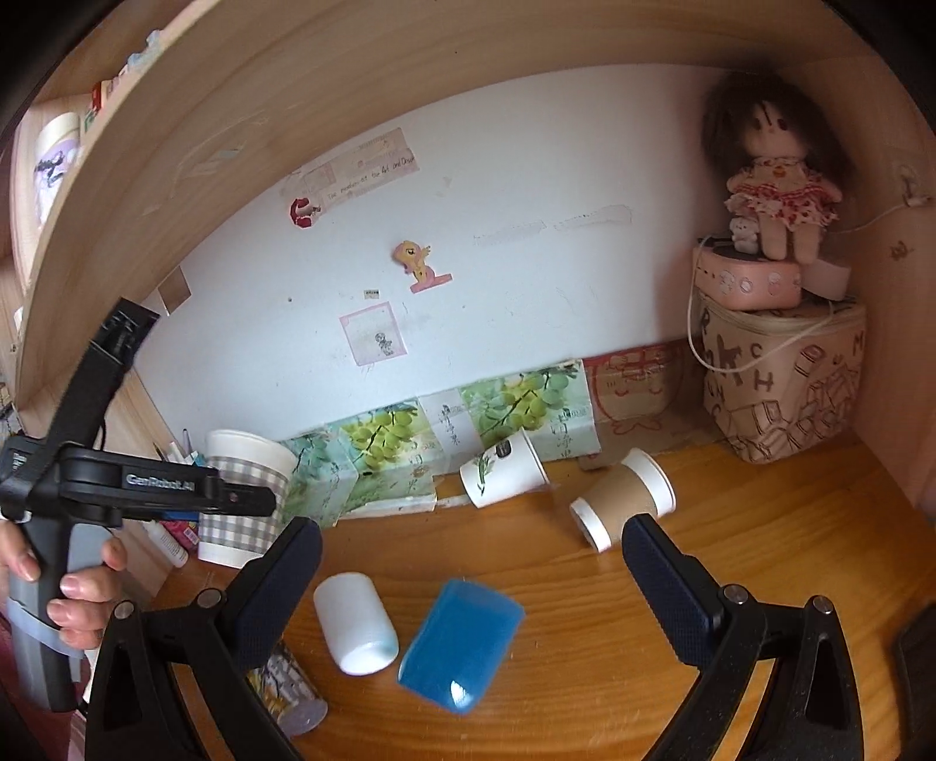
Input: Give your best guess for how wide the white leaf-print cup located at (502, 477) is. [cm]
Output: About 5.9 centimeters.
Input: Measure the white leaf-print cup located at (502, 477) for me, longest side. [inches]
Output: About 3.4 inches.
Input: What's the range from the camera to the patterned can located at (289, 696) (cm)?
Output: About 20.1 centimeters.
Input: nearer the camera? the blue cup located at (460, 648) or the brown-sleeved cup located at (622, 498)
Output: The blue cup.
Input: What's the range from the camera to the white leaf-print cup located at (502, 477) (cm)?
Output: About 37.7 centimeters.
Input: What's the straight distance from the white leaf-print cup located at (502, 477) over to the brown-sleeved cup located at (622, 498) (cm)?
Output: About 13.3 centimeters.
